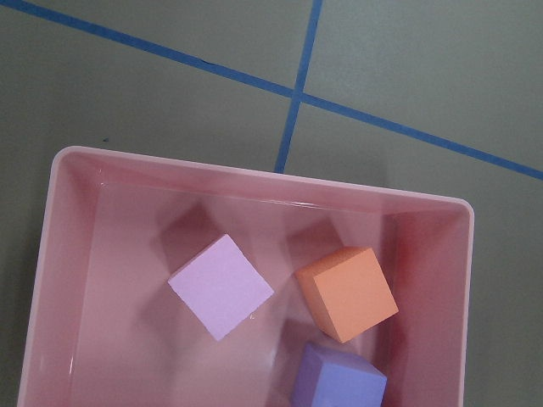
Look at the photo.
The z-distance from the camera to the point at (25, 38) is 14.0 inches.
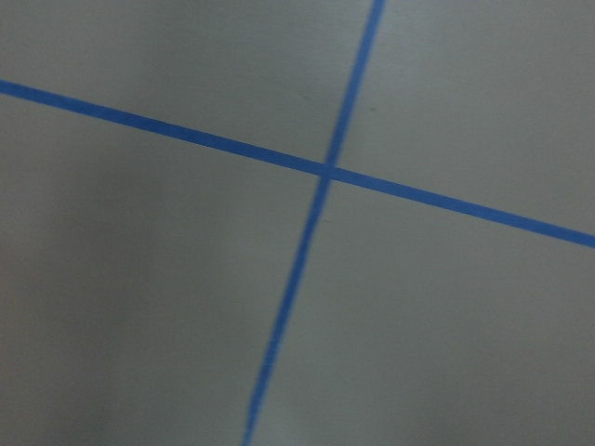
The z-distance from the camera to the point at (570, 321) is 14.3 inches.
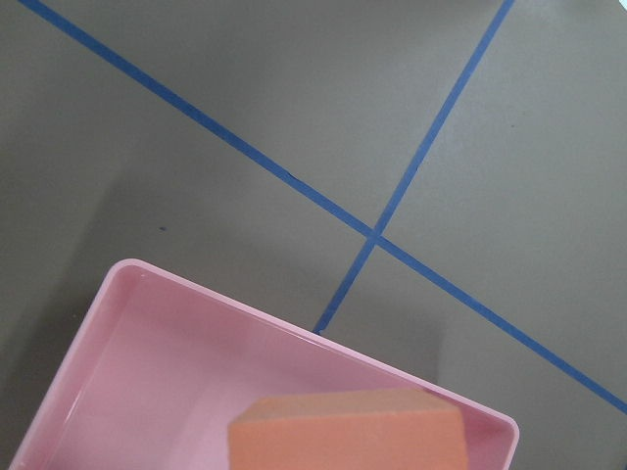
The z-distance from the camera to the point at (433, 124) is 18.0 inches.
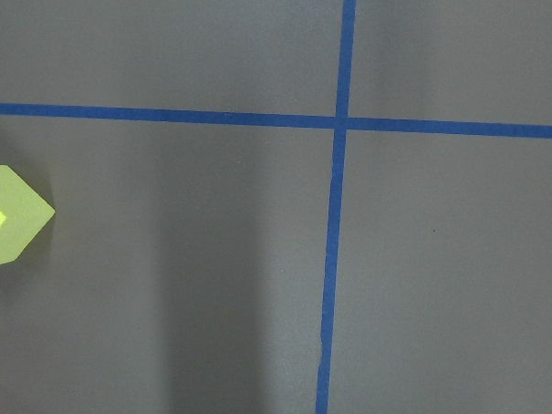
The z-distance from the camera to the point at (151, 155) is 14.0 inches.
